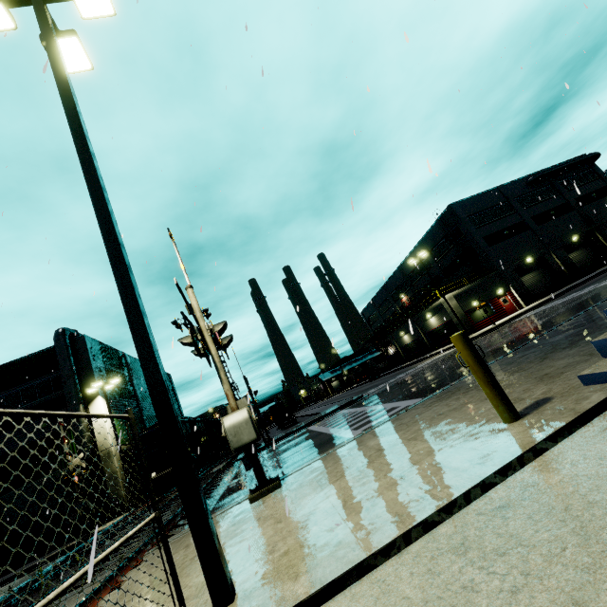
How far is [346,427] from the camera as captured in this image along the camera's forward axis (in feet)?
40.5

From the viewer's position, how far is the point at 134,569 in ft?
18.3

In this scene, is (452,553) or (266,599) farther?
(266,599)

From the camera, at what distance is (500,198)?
39219 millimetres

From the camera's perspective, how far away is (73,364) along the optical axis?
25109 millimetres

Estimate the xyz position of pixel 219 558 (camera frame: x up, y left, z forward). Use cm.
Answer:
(-238, 79, 284)

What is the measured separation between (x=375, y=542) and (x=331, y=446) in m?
7.70

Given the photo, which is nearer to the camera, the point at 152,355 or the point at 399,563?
the point at 399,563

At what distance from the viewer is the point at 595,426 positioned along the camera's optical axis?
2879 mm

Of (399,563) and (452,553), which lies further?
(399,563)

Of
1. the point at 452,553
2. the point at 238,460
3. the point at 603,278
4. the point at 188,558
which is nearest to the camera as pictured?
the point at 452,553

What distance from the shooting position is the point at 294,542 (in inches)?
131

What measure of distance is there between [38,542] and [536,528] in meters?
32.3

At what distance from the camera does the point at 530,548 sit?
1869mm

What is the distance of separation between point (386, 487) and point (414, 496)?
2.05ft

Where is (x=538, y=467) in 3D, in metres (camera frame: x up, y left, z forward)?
(-1.44, -2.07, 2.68)

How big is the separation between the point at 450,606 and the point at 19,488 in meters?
32.4

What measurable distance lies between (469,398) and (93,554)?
240 inches

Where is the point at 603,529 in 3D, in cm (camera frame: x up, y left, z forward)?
(-130, -173, 175)

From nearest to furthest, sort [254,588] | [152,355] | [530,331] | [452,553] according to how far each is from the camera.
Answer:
[452,553]
[254,588]
[152,355]
[530,331]

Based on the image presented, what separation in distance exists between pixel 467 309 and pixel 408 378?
16812mm

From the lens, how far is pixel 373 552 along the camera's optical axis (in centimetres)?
244

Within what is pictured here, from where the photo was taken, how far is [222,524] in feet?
18.6
